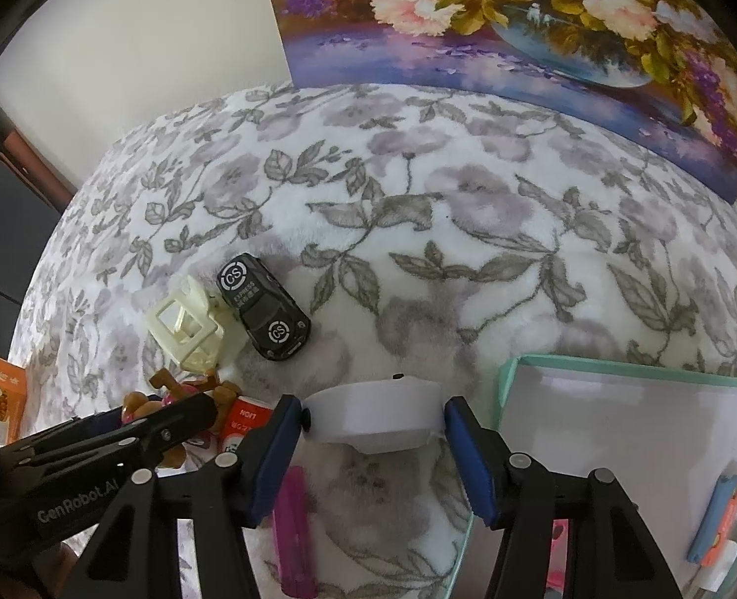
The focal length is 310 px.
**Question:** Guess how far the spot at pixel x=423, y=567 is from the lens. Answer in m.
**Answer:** 0.107 m

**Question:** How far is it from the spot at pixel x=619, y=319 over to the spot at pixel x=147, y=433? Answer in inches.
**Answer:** 9.9 in

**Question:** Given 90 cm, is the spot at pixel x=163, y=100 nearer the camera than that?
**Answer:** Yes

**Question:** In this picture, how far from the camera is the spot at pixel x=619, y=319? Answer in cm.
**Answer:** 13.9 cm

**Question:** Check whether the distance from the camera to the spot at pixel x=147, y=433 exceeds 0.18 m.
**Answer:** No

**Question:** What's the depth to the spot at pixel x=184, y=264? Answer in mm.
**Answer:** 211 mm

